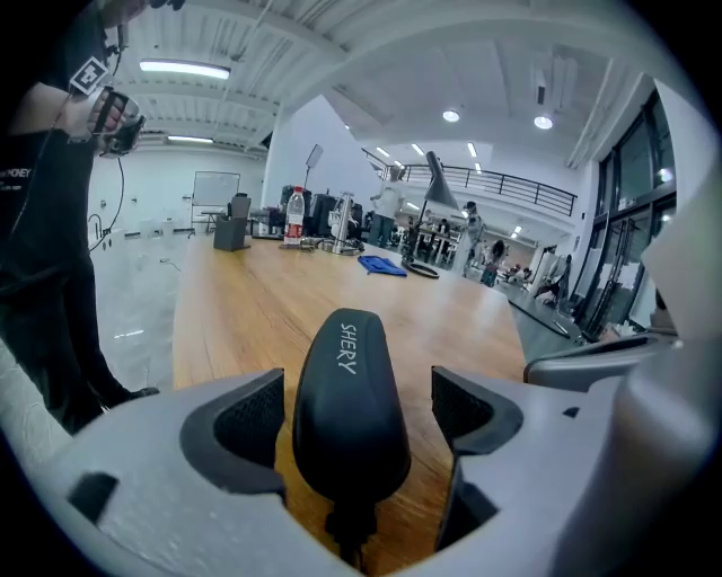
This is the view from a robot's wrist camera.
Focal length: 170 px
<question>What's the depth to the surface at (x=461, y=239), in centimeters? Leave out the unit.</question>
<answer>309.3</answer>
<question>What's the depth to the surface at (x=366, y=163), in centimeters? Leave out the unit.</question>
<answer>452.4</answer>
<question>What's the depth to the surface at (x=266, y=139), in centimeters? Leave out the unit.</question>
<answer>321.4</answer>
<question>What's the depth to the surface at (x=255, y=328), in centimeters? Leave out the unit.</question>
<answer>18.5</answer>
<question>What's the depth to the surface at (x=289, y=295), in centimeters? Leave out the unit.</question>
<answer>27.6</answer>
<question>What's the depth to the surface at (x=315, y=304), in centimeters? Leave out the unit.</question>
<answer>27.0</answer>
